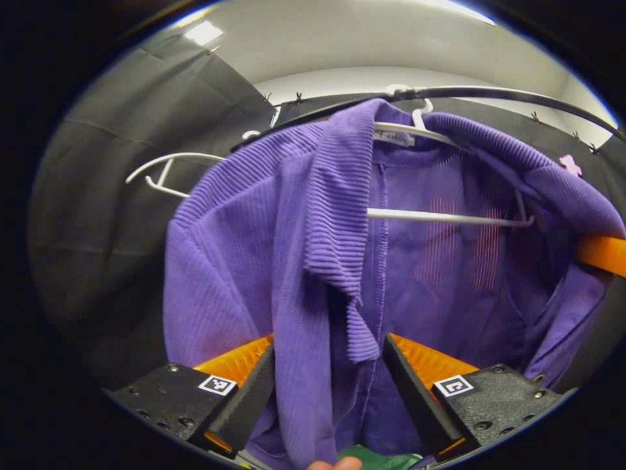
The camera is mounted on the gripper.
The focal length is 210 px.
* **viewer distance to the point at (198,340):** 11.5 cm
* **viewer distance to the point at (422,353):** 9.8 cm
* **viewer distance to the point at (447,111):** 63.8 cm
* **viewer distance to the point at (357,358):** 10.3 cm
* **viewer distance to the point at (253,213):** 15.2 cm
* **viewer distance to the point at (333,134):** 14.0 cm
